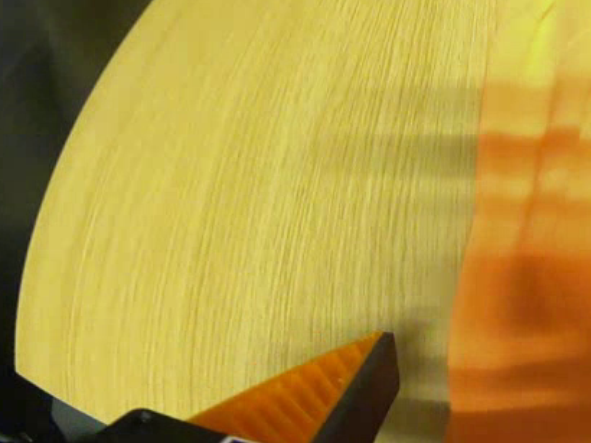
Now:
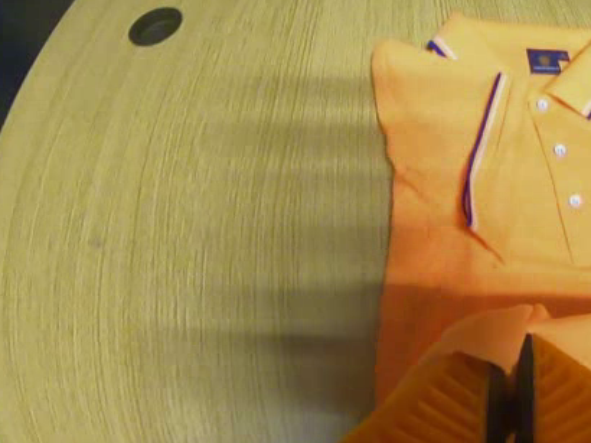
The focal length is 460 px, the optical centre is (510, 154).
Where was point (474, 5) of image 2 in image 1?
out of view
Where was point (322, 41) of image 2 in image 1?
out of view
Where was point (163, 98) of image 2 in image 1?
out of view
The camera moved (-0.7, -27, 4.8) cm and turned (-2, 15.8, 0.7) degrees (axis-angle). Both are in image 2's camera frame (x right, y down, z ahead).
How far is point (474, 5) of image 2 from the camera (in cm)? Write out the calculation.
Match in image 1: out of view, so can't triangulate
Depth ~ 43.9 cm
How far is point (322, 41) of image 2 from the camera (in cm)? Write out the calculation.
Match in image 1: out of view, so can't triangulate
Depth ~ 36.9 cm
